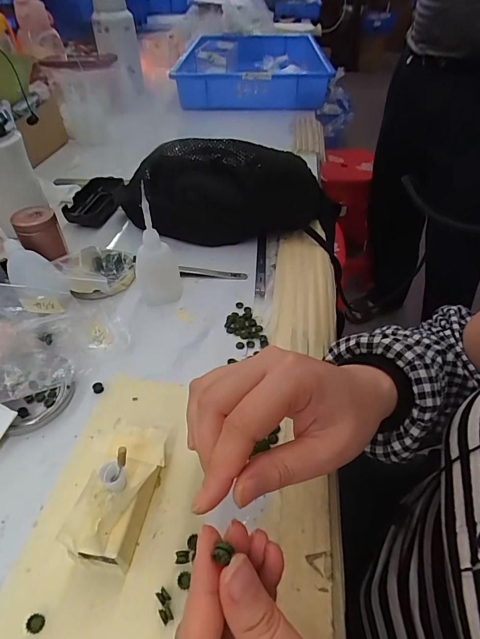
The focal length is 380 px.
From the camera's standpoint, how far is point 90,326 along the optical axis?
1.231 ft

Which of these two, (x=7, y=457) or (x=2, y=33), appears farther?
(x=2, y=33)

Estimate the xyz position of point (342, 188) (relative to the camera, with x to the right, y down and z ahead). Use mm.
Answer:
(359, -458, 1310)

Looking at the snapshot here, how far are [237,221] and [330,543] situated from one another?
349 mm

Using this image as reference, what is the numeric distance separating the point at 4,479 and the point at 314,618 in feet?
0.737

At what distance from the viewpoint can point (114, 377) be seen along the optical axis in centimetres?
33.3

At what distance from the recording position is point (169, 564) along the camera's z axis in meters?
0.230

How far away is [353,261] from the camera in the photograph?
1541 mm

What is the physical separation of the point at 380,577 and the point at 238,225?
0.388m

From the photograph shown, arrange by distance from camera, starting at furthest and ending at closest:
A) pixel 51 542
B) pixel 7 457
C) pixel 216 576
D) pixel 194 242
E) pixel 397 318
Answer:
pixel 397 318
pixel 194 242
pixel 7 457
pixel 51 542
pixel 216 576

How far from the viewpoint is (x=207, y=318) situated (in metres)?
0.392

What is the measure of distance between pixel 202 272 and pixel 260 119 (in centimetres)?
64.2

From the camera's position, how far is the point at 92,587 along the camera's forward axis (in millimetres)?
224

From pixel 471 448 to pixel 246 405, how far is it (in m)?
0.160

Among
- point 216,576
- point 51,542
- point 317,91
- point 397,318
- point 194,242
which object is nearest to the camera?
point 216,576

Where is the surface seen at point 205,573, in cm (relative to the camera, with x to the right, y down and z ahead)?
(-1.4, 10.3, 15.3)

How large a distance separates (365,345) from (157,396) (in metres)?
0.176

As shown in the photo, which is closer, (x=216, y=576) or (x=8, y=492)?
(x=216, y=576)

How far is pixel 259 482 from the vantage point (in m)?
0.178

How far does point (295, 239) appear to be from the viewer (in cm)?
48.4

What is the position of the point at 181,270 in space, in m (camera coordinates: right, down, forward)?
(-0.068, -0.057, 0.435)

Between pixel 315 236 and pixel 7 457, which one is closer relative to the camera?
pixel 7 457

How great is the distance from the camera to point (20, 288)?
0.339 m
